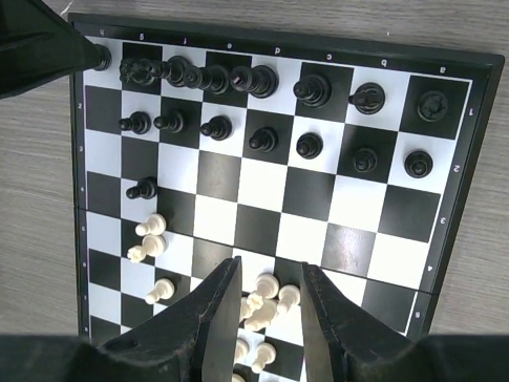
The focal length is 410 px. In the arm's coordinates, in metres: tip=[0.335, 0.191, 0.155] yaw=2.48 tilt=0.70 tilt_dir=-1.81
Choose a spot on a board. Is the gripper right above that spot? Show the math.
Board: at (378, 228)
Spot straight below the gripper: (334, 206)
Error right in the image ≈ 0.028 m
Error up in the image ≈ -0.012 m
Image right, in the arm's axes = (cos(yaw), sin(yaw)) = (cos(2.48), sin(2.48)) = (-0.789, 0.614)
Image up, in the arm's axes = (-sin(yaw), cos(yaw)) = (-0.614, -0.789)
Move = error right × image right + error up × image up = 0.028 × (-0.789, 0.614) + (-0.012) × (-0.614, -0.789) = (-0.015, 0.027) m
New position = tip + move = (0.335, 0.191) + (-0.015, 0.027) = (0.320, 0.218) m
Length of the move = √((-0.015)² + 0.027²) = 0.031 m
Lined up (within 0.02 m)? 0.031 ≥ 0.02, so no
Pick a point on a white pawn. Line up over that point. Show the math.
White pawn: at (164, 288)
Spot straight below the gripper: (334, 206)
Error right in the image ≈ -0.126 m
Error up in the image ≈ -0.073 m
Image right, in the arm's axes = (cos(yaw), sin(yaw)) = (cos(2.48), sin(2.48)) = (-0.789, 0.614)
Image up, in the arm's axes = (-sin(yaw), cos(yaw)) = (-0.614, -0.789)
Move = error right × image right + error up × image up = -0.126 × (-0.789, 0.614) + (-0.073) × (-0.614, -0.789) = (0.144, -0.020) m
New position = tip + move = (0.335, 0.191) + (0.144, -0.020) = (0.479, 0.171) m
Length of the move = √(0.144² + (-0.020)²) = 0.145 m
Already lined up (within 0.02 m)? 0.145 ≥ 0.02, so no
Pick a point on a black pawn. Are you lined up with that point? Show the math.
Black pawn: at (217, 128)
Spot straight below the gripper: (334, 206)
Error right in the image ≈ -0.073 m
Error up in the image ≈ 0.047 m
Image right, in the arm's axes = (cos(yaw), sin(yaw)) = (cos(2.48), sin(2.48)) = (-0.789, 0.614)
Image up, in the arm's axes = (-sin(yaw), cos(yaw)) = (-0.614, -0.789)
Move = error right × image right + error up × image up = -0.073 × (-0.789, 0.614) + 0.047 × (-0.614, -0.789) = (0.029, -0.082) m
New position = tip + move = (0.335, 0.191) + (0.029, -0.082) = (0.364, 0.109) m
Length of the move = √(0.029² + (-0.082)²) = 0.087 m
Lined up (within 0.02 m)? 0.087 ≥ 0.02, so no
